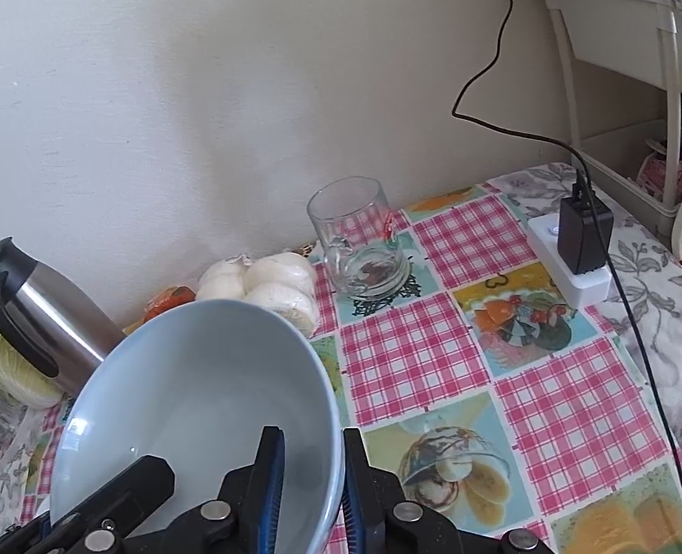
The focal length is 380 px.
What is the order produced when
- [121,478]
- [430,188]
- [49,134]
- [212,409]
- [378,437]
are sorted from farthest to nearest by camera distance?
[430,188] > [49,134] > [378,437] > [212,409] > [121,478]

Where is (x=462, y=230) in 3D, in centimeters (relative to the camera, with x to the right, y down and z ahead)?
(15.1, -6.0, 45.7)

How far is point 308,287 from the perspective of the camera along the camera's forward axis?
0.406 metres

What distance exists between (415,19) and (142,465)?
0.539 meters

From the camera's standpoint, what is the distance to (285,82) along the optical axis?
17.52 inches

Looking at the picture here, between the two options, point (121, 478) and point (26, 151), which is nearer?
point (121, 478)

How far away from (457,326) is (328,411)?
0.902 feet

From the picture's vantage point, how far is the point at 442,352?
336mm

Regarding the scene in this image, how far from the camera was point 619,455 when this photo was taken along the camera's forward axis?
0.691 ft

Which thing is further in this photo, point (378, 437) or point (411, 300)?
point (411, 300)

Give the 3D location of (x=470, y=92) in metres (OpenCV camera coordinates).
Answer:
(0.189, -0.270, 0.483)

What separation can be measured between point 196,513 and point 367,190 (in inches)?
14.43

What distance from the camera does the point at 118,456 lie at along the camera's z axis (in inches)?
4.77

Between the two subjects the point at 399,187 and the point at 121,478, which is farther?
the point at 399,187

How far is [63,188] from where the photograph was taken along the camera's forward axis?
0.445m

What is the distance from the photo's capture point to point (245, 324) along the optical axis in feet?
0.428

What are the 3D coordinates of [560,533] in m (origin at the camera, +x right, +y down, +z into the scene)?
(0.161, 0.168, 0.188)

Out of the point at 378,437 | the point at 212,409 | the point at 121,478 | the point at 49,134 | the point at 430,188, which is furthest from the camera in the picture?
the point at 430,188

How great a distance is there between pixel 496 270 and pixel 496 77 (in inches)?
11.89

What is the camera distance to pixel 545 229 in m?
0.370

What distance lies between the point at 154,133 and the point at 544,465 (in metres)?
0.562

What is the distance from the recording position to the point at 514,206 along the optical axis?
44.4 centimetres

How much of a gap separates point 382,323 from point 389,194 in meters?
0.250
